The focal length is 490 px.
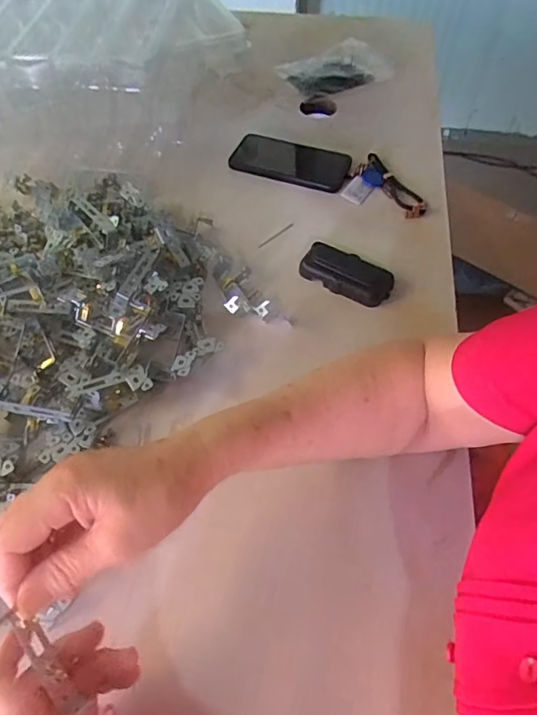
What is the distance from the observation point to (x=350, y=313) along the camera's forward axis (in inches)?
21.85

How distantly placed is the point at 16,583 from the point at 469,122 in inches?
90.80

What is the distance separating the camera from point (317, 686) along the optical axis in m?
0.363

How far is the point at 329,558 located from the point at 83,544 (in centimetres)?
21.3

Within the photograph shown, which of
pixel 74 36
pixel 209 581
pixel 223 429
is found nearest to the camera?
pixel 223 429

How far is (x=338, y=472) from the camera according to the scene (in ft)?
1.431

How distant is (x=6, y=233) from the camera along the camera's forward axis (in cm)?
62.7

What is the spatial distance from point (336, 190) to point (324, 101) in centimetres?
24.9

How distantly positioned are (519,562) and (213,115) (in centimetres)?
67.9

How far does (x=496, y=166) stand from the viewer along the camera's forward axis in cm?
226.1

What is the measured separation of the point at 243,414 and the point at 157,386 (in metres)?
0.185

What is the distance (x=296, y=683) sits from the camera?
364mm

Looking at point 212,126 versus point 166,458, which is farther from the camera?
point 212,126

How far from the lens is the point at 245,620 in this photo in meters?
0.386

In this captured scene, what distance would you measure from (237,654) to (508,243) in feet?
3.949

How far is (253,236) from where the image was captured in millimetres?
625

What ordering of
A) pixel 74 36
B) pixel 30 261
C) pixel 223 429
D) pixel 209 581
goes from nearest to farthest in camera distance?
pixel 223 429 → pixel 209 581 → pixel 30 261 → pixel 74 36

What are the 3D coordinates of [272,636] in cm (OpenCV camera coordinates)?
(0.3, 21.9, 38.1)

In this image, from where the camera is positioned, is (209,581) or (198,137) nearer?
(209,581)

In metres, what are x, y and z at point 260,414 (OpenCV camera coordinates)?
(-0.006, 0.041, 0.345)

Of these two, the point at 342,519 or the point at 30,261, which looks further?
the point at 30,261

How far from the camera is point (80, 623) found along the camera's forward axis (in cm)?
37.6

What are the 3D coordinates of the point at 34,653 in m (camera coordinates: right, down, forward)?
(-0.149, 0.189, 0.309)
